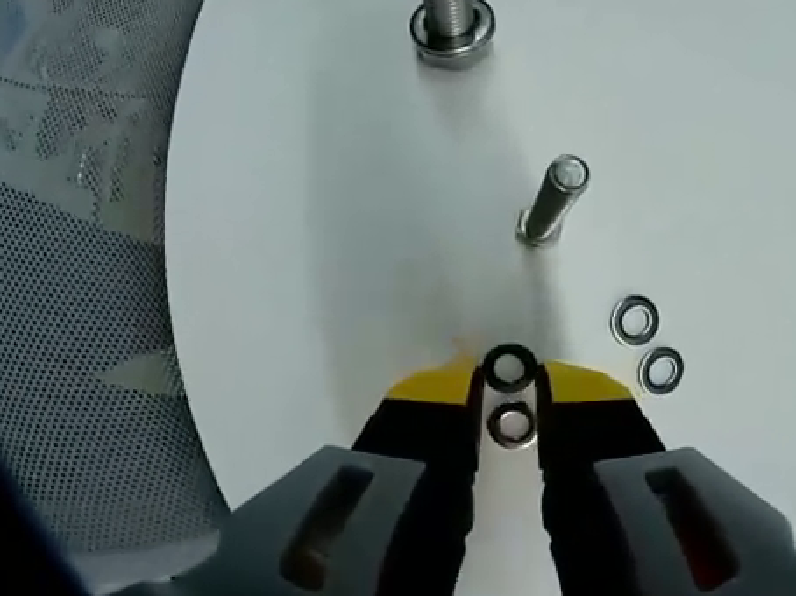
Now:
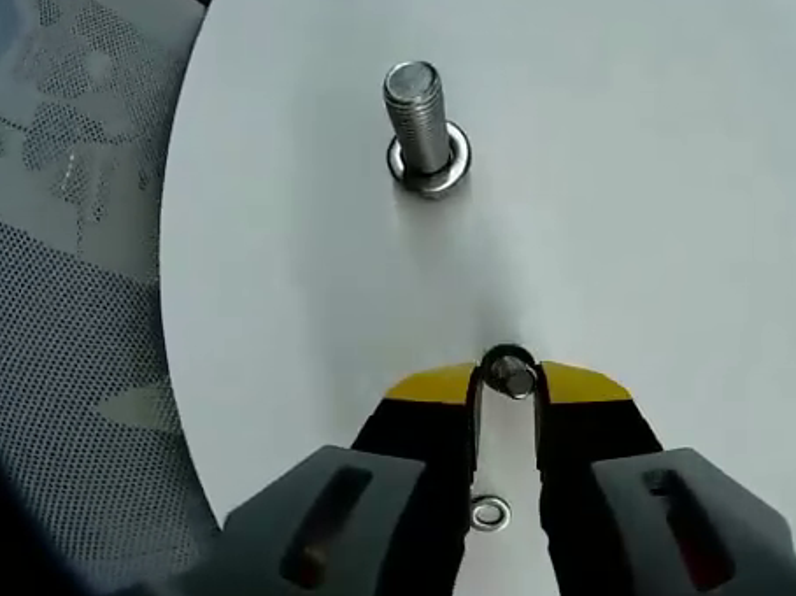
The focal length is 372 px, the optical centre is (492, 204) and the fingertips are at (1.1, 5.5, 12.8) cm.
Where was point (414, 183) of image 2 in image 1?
[436, 44]
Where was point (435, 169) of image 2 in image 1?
[458, 31]
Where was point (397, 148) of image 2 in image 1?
[420, 14]
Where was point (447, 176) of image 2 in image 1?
[470, 39]
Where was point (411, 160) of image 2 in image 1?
[433, 16]
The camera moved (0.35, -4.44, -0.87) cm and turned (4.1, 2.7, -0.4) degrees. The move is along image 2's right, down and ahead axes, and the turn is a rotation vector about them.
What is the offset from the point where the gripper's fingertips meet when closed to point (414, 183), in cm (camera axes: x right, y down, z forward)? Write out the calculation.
Match in image 1: (436, 44)
Lens distortion: too large to triangulate
Depth ≈ 15.1 cm
Right of the camera = (x - centre x) · depth / focal length = (414 - 492) · 15.1 / 372 = -3.2 cm
Down from the camera = (y - centre y) · depth / focal length = (183 - 204) · 15.1 / 372 = -0.9 cm
From the fingertips = (right, down, depth) - fingertips = (-3.2, -0.9, 15.1) - (1.1, 5.5, 12.8) = (-4.3, -6.4, 2.3) cm
Between the fingers? no
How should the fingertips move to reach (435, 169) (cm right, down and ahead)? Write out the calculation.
Match in image 1: (458, 31)
Lens distortion: too large to triangulate
Depth ≈ 14.9 cm
Right of the camera = (x - centre x) · depth / focal length = (435 - 492) · 14.9 / 372 = -2.3 cm
Down from the camera = (y - centre y) · depth / focal length = (169 - 204) · 14.9 / 372 = -1.4 cm
From the fingertips = (right, down, depth) - fingertips = (-2.3, -1.4, 14.9) - (1.1, 5.5, 12.8) = (-3.4, -6.9, 2.1) cm
Between the fingers? no
